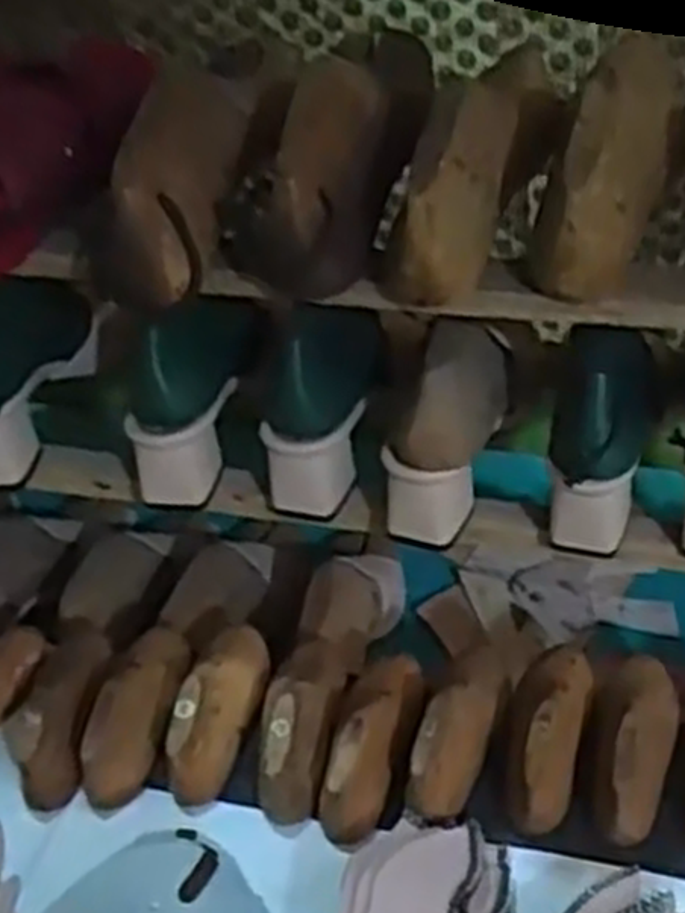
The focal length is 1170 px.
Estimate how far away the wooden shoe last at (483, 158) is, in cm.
65.7
